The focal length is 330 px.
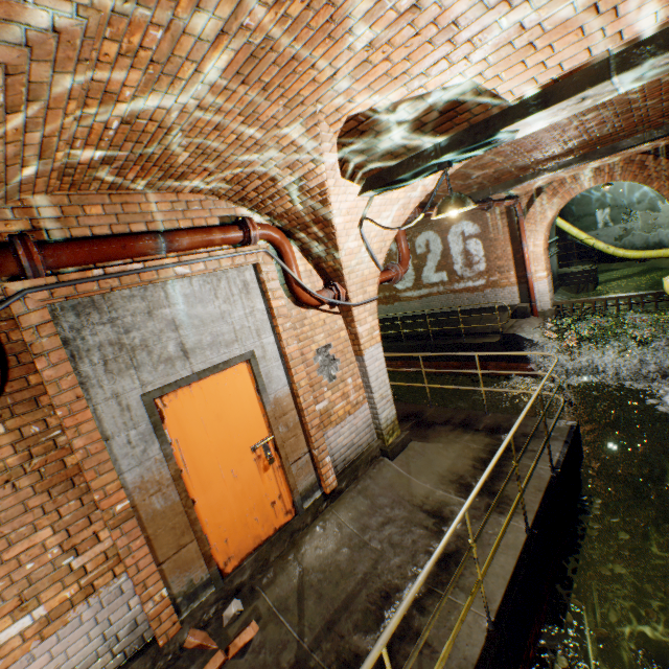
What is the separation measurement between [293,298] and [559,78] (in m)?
3.32

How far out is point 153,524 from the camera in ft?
10.3

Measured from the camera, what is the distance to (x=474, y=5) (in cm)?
176

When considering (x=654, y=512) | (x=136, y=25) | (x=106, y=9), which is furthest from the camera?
(x=654, y=512)

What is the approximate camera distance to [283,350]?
4.21 meters

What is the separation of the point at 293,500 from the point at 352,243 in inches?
135

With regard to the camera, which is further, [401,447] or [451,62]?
[401,447]

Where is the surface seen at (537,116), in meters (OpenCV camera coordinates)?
(1.61, -1.72, 2.64)

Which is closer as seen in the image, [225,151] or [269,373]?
[225,151]

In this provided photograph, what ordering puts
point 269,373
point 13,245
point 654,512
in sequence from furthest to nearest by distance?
point 654,512
point 269,373
point 13,245

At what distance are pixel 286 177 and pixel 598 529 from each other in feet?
38.9

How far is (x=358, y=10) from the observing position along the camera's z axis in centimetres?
168

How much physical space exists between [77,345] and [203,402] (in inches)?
48.5

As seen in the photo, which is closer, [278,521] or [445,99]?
[445,99]

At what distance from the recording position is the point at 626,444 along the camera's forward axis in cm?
962

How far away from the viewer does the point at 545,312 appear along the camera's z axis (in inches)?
463

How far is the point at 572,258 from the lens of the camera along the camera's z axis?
19.1 metres

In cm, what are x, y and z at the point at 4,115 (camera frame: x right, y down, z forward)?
(-161, -107, 163)

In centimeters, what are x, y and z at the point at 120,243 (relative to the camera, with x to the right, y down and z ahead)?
(-190, -81, 297)

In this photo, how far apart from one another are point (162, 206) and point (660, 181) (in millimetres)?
12246

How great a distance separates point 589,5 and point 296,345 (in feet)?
12.0

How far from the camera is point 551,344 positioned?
988 centimetres

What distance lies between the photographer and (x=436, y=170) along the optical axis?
362 centimetres
